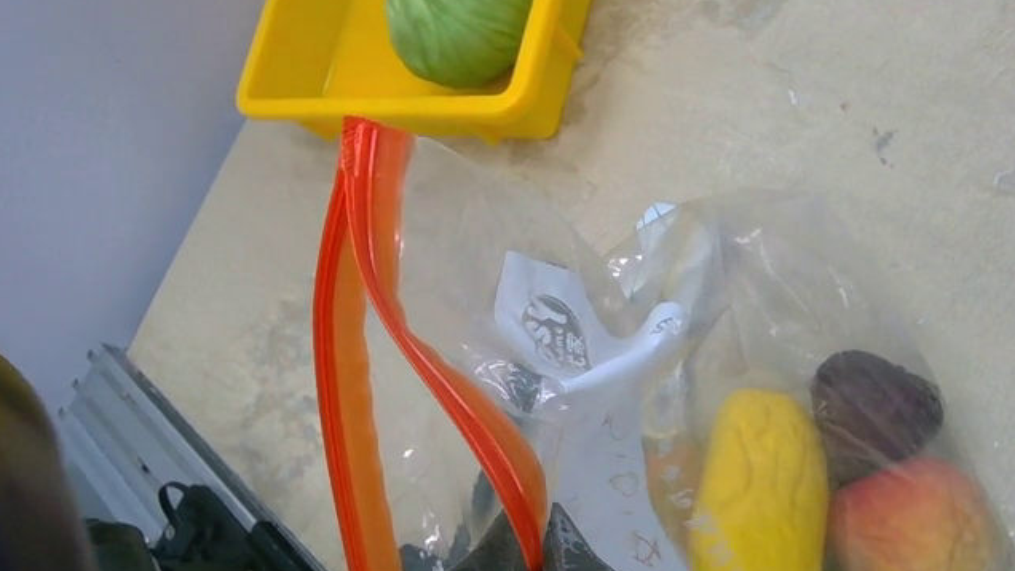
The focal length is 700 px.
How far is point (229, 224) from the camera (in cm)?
56.4
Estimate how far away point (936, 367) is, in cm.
30.5
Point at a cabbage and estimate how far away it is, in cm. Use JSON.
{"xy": [460, 10], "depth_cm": 38.3}
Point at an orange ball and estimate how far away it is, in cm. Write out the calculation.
Pixel: (918, 528)
Edges: (830, 520), (990, 534)
Apparent size = √((990 - 830)² + (534 - 520)²) = 161 px
True size ≈ 6.1 cm
Distance = focal length × true size / apparent size = 700 × 6.1 / 161 = 26.5 cm
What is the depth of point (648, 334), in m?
0.362
